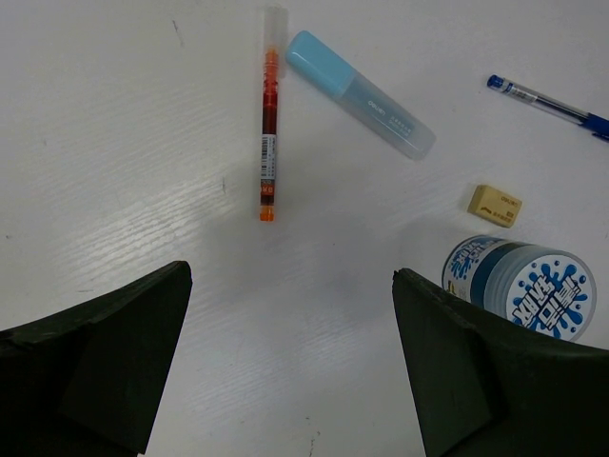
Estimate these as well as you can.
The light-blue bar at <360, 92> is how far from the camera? 24.9 cm
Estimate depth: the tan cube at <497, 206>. 27.4 cm
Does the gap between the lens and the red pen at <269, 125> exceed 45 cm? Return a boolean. False
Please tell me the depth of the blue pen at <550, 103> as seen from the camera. 27.7 cm
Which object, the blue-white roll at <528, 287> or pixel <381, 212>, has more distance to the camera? Pixel <381, 212>
